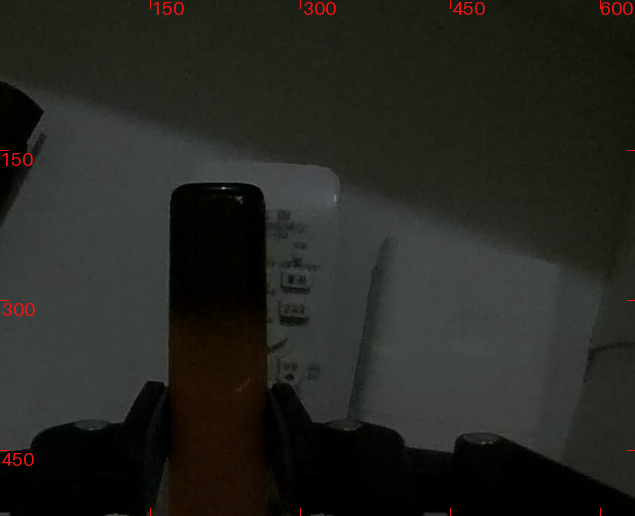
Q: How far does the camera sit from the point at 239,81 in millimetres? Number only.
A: 226
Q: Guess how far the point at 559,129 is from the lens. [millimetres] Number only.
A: 219
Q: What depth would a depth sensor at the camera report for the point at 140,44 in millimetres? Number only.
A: 230
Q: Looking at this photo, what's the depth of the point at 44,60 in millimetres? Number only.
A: 231
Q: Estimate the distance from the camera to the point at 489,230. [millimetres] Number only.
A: 217
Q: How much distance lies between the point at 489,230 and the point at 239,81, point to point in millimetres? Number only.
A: 108
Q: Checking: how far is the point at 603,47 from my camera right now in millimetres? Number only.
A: 222
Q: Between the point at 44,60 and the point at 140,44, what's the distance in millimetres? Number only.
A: 43
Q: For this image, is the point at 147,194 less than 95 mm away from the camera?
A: no
